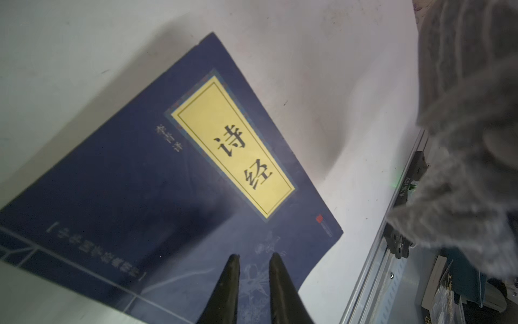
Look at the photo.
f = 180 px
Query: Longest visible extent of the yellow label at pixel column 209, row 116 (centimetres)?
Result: 9.1 cm.
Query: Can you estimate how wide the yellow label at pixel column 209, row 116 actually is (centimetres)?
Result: 3.0 cm.
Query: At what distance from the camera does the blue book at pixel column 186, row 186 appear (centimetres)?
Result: 10.7 cm.
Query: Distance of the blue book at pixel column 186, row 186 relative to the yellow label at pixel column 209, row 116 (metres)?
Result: 0.040 m.
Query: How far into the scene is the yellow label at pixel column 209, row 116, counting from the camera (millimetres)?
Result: 103 mm.
